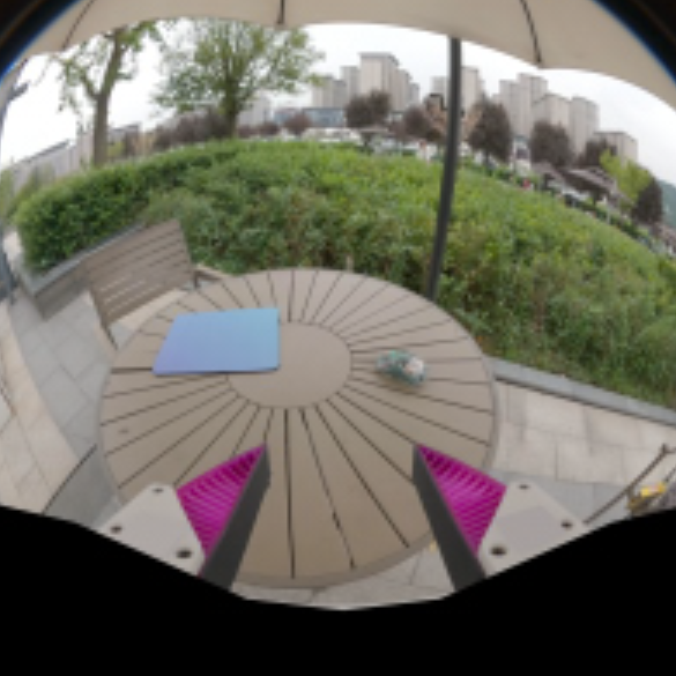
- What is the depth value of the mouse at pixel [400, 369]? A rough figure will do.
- Around 21in.
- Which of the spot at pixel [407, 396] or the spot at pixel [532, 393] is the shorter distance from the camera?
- The spot at pixel [407, 396] sits closer.
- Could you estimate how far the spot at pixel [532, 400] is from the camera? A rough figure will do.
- Its depth is about 60in.
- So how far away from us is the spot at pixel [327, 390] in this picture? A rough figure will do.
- Depth: 21in.
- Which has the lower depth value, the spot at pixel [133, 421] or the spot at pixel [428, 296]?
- Going with the spot at pixel [133, 421].
